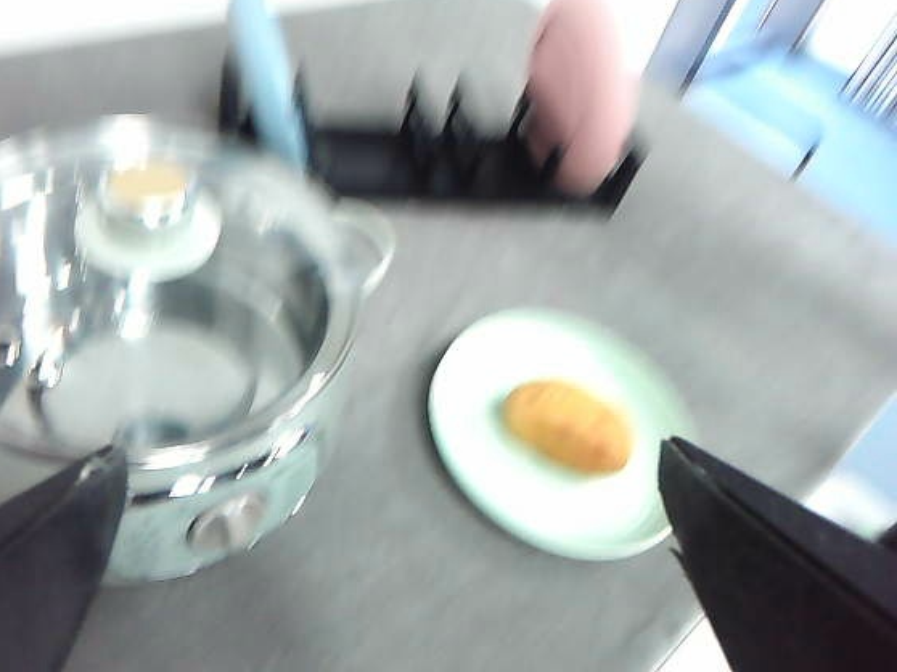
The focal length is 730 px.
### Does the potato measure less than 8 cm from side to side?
yes

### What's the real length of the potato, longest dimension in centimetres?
approximately 9.2 cm

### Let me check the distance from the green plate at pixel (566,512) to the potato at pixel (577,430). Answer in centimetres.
approximately 6.1 cm

